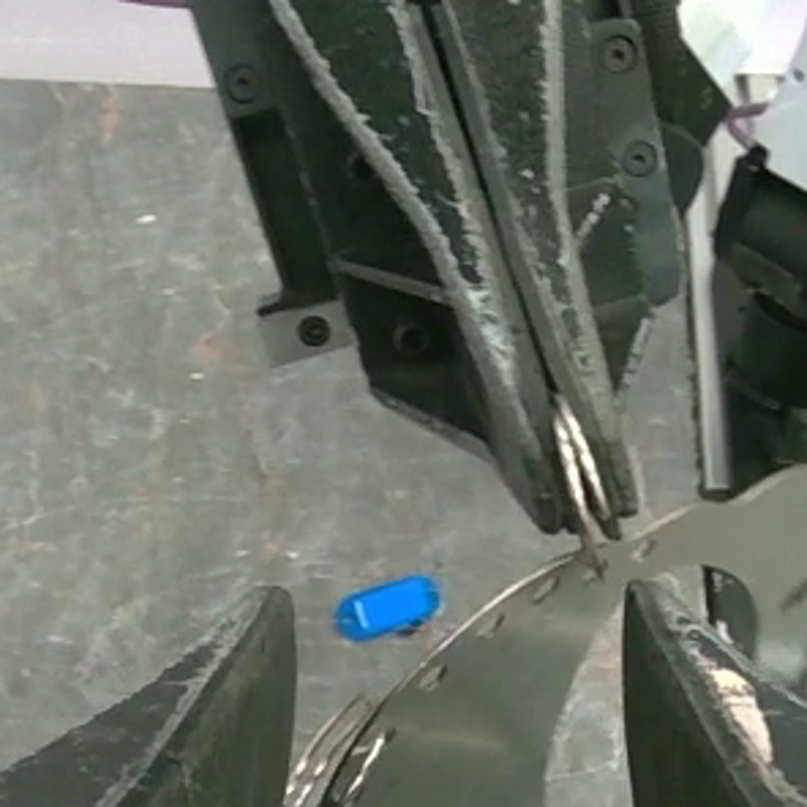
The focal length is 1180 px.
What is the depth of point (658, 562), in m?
0.147
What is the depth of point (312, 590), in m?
0.546
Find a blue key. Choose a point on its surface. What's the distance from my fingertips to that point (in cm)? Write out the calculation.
Where the fingertips would meet: pixel (453, 607), depth: about 14.9 cm
Blue key: pixel (388, 606), depth: about 53.3 cm
Forward = object depth - fingertip depth = 53.3 - 14.9 = 38.4 cm
Right of the fingertips: about -3.4 cm
Down from the fingertips: about 4.8 cm
Total distance = sqrt(forward^2 + right^2 + down^2) = sqrt(38.4^2 + (-3.4)^2 + 4.8^2) = 38.8 cm
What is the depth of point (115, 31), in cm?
83.1
